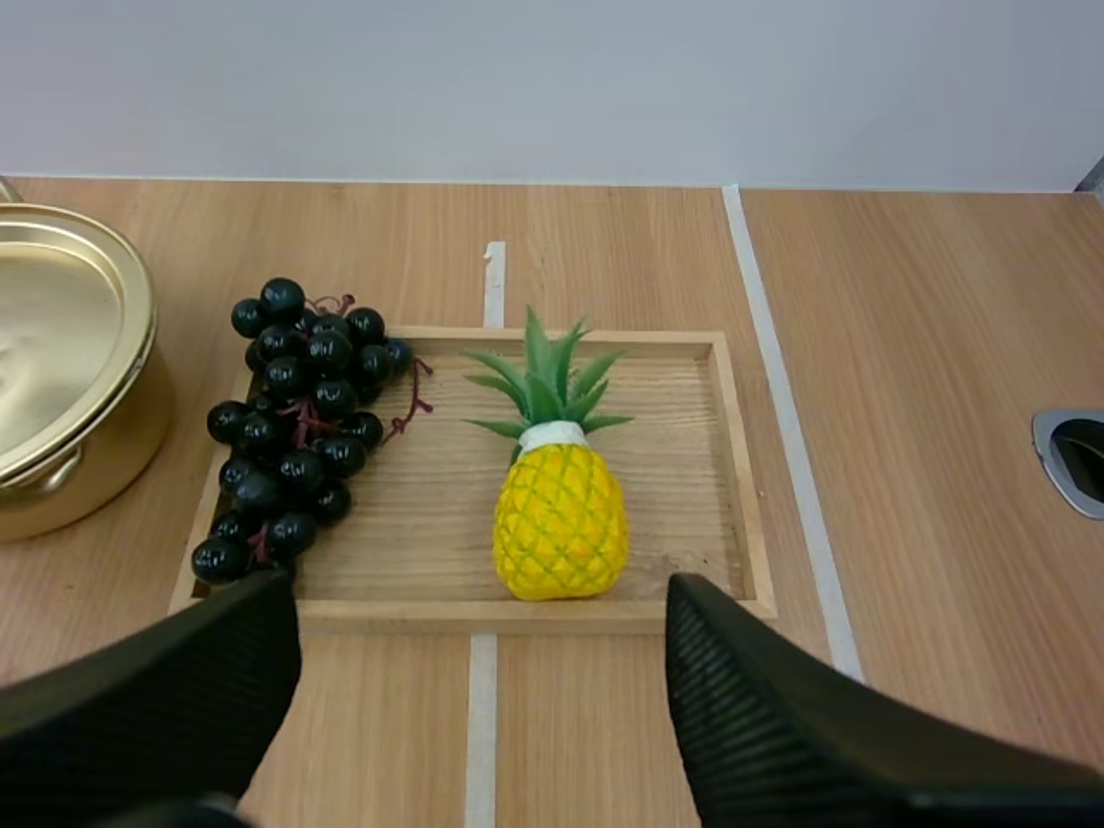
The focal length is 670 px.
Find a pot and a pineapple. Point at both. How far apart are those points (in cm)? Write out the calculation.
Pot: pixel (87, 404), depth ≈ 27.7 cm
Pineapple: pixel (561, 526), depth ≈ 26.6 cm
Offset in the image plane ≈ 20.3 cm
Depth offset = 27.7 - 26.6 = 1.1 cm
Total distance = √(offset in the image plane² + depth offset²) = √(20.3² + 1.1²) = 20.3 cm
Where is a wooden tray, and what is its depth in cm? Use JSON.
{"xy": [407, 564], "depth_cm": 31.3}
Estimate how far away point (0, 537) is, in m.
0.307
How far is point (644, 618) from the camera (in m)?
0.289
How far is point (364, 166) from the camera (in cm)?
45.8
